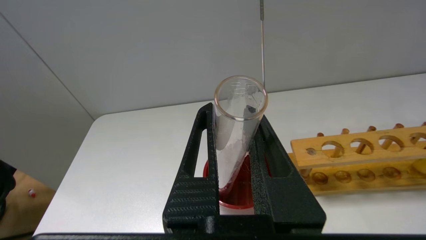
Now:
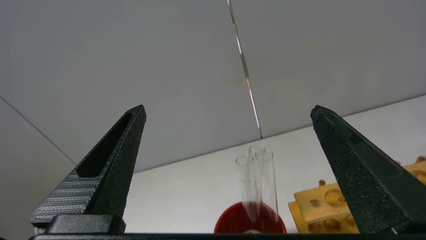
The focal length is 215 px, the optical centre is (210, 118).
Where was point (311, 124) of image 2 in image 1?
[316, 86]
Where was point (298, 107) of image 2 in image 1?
[307, 64]
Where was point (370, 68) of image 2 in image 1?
[394, 30]
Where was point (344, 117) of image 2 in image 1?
[352, 83]
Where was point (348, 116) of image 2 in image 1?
[356, 82]
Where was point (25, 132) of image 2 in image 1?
[15, 50]
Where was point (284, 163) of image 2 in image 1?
[282, 119]
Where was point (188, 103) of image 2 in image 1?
[193, 41]
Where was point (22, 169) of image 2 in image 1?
[13, 91]
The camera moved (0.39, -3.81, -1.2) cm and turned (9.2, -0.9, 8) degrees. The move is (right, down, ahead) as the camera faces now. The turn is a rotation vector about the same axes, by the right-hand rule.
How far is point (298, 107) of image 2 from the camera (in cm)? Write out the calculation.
In image 1: (307, 64)
Lens distortion: small
Corrected for the turn = (307, 64) rotated by (-9.2, 0.9, -8) degrees = (302, 86)
Disparity in y = 86 - 107 = -21 px
Pixels from centre = 86 - 118 = -32 px
Depth = (focal length · move down - pixels from centre · move ahead) / disparity = (215 · (-3.81) - (-32) · (-1.2)) / (-21) = (-819.15 - 38.4) / (-21) = -857.55 / (-21) = 40.8 cm
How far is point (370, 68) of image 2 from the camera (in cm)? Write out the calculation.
In image 1: (394, 30)
Lens distortion: small
Corrected for the turn = (394, 30) rotated by (-9.2, 0.9, -8) degrees = (378, 44)
Disparity in y = 44 - 68 = -24 px
Pixels from centre = 44 - 118 = -74 px
Depth = (focal length · move down - pixels from centre · move ahead) / disparity = (215 · (-3.81) - (-74) · (-1.2)) / (-24) = (-819.15 - 88.8) / (-24) = -907.95 / (-24) = 37.8 cm
